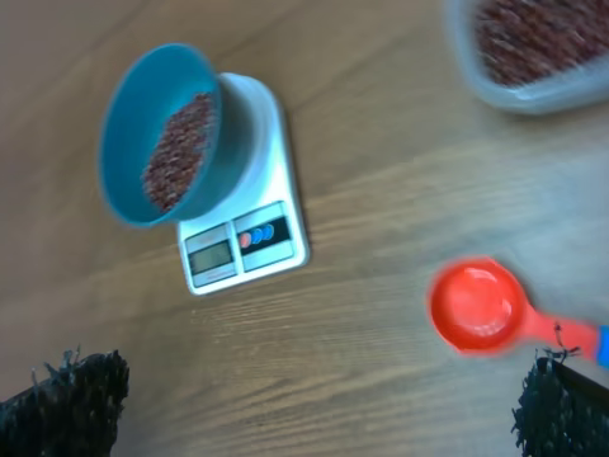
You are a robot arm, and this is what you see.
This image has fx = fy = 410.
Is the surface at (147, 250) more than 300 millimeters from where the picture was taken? yep
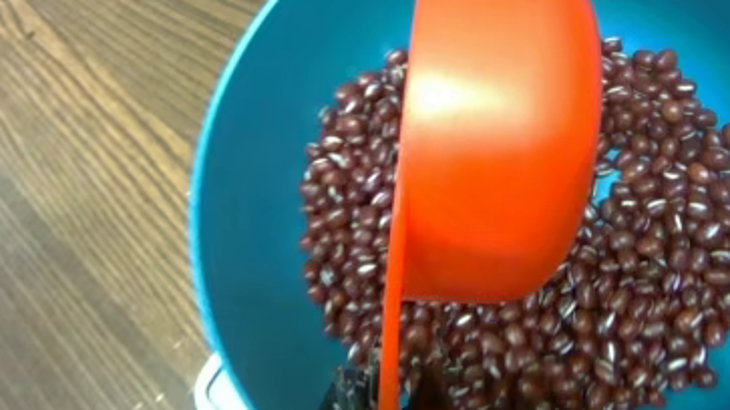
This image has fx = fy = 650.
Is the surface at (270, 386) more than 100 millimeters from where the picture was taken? yep
